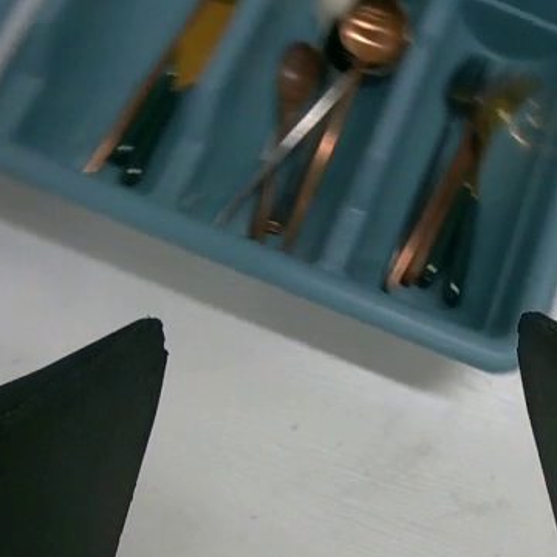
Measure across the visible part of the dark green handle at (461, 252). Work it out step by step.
Physical size ≈ 8.7 cm
Opposite edges: (450, 305), (474, 194)
Apparent size = √((474 - 450)² + (305 - 194)²) = 114 px
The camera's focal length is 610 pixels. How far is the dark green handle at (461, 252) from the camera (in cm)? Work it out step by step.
Depth = focal length × physical size / apparent size = 610 × 8.7 / 114 = 46.6 cm
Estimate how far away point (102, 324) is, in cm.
42.8
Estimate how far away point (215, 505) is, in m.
0.41
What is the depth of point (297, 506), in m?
0.41
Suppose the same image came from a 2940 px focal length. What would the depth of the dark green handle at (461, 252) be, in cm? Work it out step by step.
Depth = focal length × physical size / apparent size = 2940 × 8.7 / 114 = 224.4 cm
